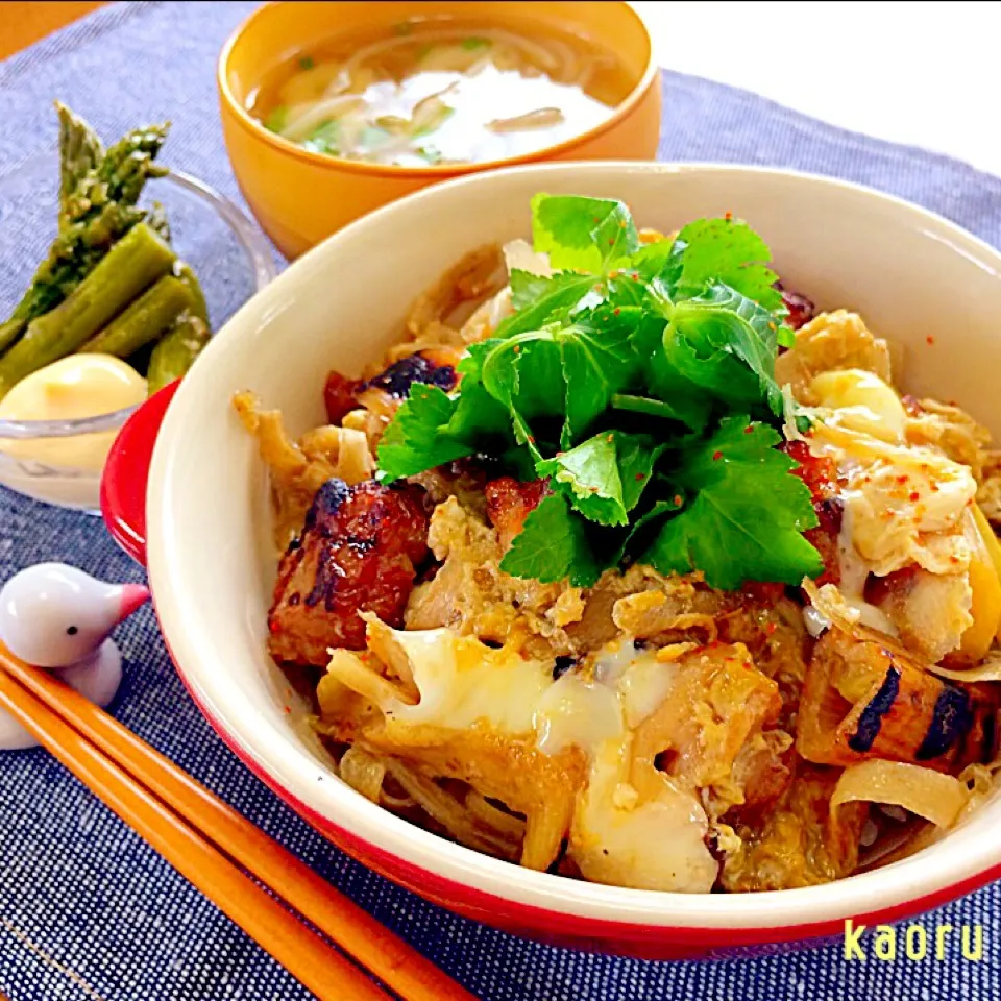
In this picture, how far from the camera is the grilled chicken piece at (345, 568)? Tell me briefly.
It's roughly 317 millimeters from the lens.

What's the distance from my viewpoint to the sliced onion at (903, 789)? Tell me briefly.
About 295 millimeters from the camera.

In this image, is the spot at pixel (674, 620) over 430 millimeters away from the camera? Return a boolean.
false

which one closer to camera, the green herb garnish at (632, 405) or the green asparagus spear at (74, 159)? Tell me briefly.
The green herb garnish is in front.

